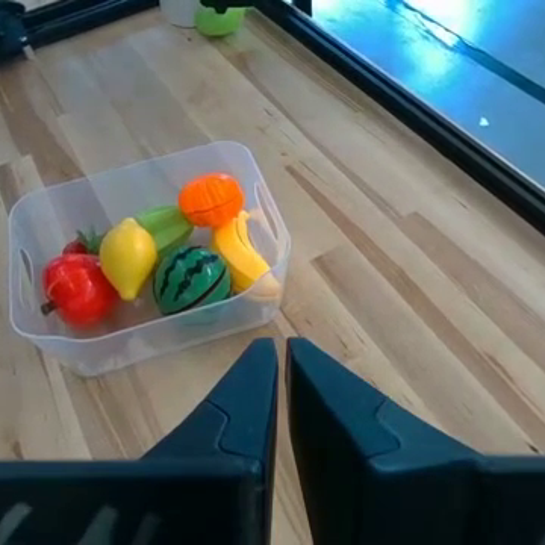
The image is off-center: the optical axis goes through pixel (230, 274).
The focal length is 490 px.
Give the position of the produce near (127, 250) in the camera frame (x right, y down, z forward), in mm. (-85, -18, 371)
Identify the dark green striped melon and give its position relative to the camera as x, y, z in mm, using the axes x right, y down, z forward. (-36, 5, 365)
